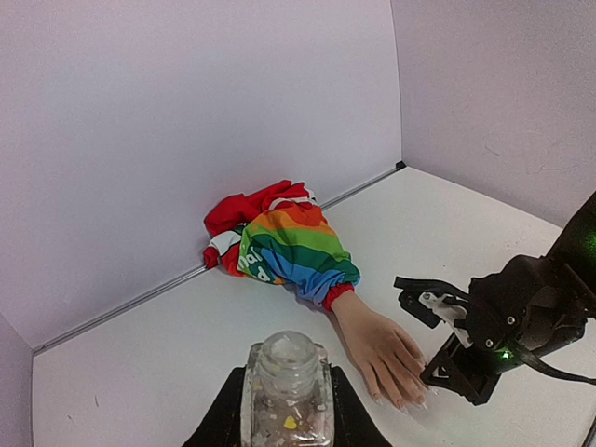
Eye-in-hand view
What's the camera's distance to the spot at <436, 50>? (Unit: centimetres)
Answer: approximately 68.1 centimetres
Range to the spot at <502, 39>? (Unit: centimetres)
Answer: approximately 51.7 centimetres
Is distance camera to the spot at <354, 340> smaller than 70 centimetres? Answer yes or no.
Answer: yes
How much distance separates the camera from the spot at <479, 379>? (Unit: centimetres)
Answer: approximately 24.0 centimetres
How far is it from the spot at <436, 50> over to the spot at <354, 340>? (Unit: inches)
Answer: approximately 28.2 inches
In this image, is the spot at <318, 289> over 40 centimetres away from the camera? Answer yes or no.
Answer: yes
